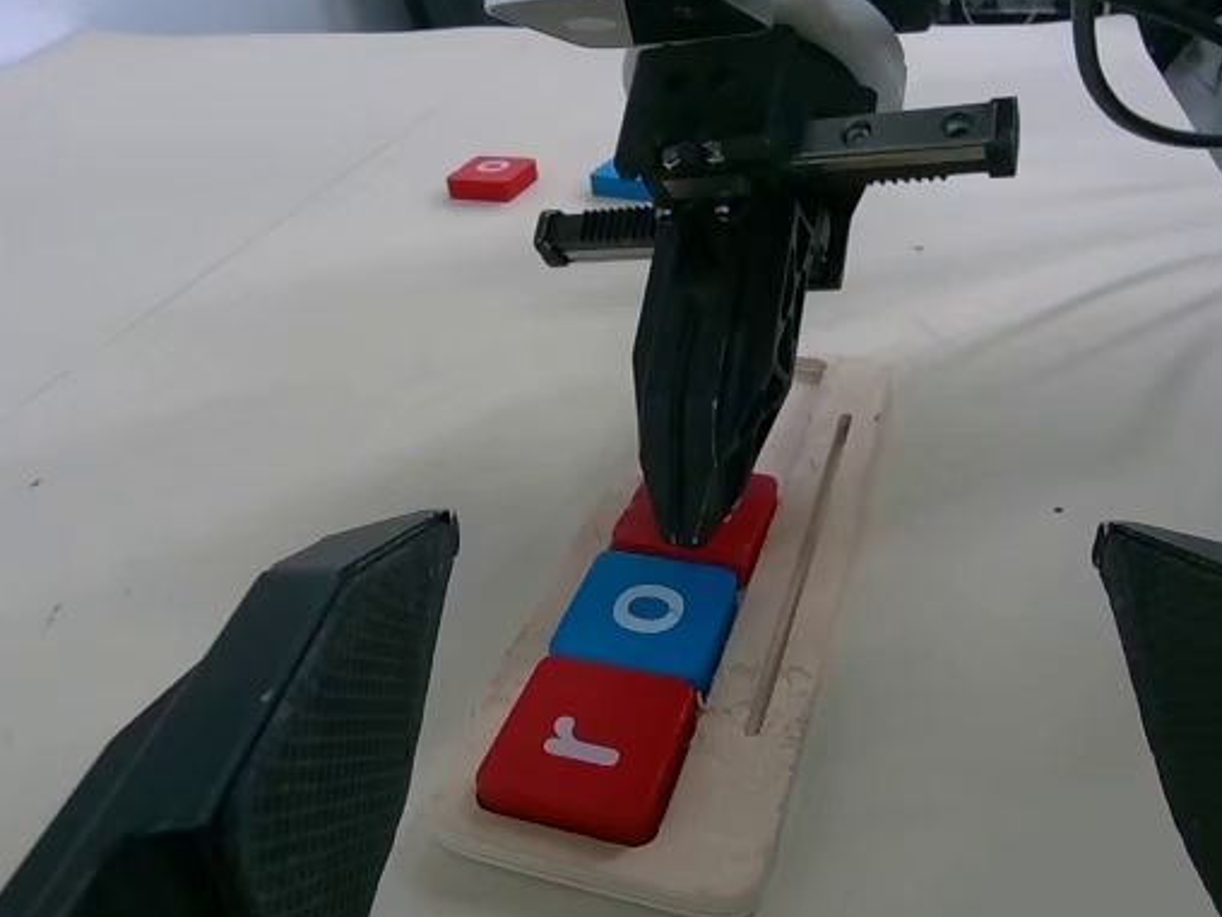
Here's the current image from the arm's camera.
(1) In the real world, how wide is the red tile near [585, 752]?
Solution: 3.0 cm
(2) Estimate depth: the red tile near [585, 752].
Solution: 15.3 cm
